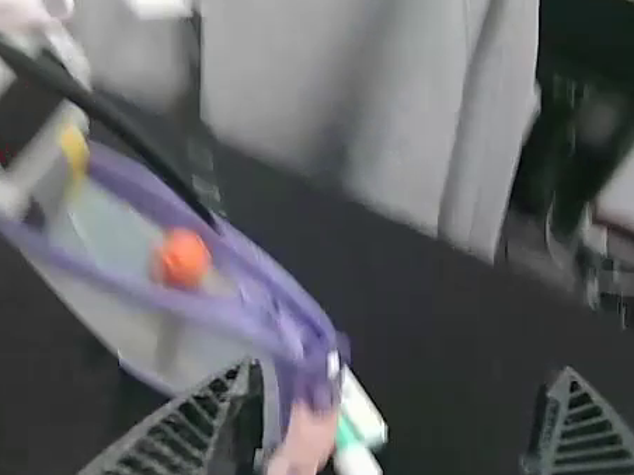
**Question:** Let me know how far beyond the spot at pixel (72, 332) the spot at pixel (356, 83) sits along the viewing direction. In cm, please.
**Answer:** 24.2

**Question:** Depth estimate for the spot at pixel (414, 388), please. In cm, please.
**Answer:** 39.2

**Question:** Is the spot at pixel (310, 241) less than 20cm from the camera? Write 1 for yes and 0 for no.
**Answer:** 0

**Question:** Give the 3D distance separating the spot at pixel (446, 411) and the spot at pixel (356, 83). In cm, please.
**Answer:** 34.3

